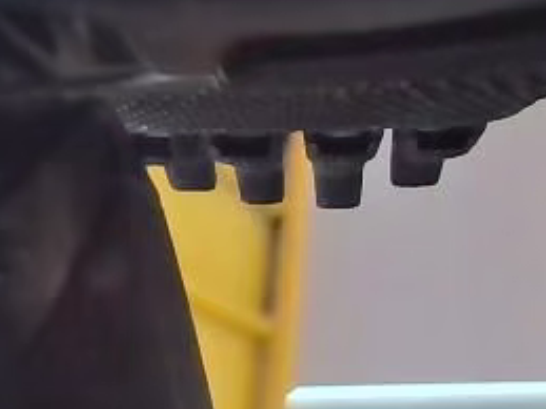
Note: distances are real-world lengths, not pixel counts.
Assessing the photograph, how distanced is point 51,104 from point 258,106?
0.025m

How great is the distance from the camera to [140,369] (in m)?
0.060

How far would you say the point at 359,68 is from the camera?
2.54 inches

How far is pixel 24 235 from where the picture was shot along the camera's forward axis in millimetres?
50

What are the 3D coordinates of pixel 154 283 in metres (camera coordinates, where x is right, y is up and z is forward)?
(-0.012, -0.008, 0.061)

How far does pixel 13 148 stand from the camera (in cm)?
5.3

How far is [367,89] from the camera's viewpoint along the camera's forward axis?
7.0cm

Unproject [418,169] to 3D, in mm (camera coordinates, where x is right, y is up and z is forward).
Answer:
(28, 6, 128)

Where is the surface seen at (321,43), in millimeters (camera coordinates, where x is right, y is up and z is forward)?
(4, 15, 61)

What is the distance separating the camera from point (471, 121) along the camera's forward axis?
0.278 feet

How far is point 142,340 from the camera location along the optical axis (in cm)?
6.0

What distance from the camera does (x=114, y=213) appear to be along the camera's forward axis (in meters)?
0.059

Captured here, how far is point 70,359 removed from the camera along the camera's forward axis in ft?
0.174
